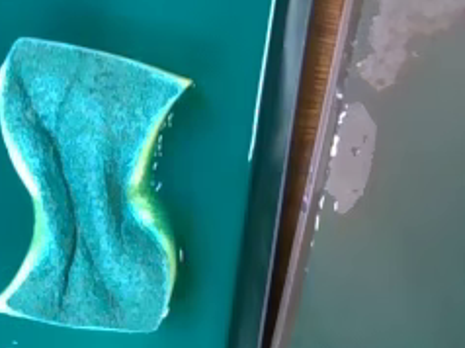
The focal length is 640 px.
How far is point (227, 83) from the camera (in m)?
0.286
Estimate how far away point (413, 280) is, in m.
0.320
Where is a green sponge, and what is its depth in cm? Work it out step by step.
Pixel: (83, 100)
Edge pixels: (70, 325), (92, 52)
Size in the image = √((92 - 70)² + (325 - 52)²) = 274 px
Real size ≈ 10.7 cm
Distance = focal length · real size / size in the image = 640 · 10.7 / 274 = 25.0 cm
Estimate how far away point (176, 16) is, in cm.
27.7
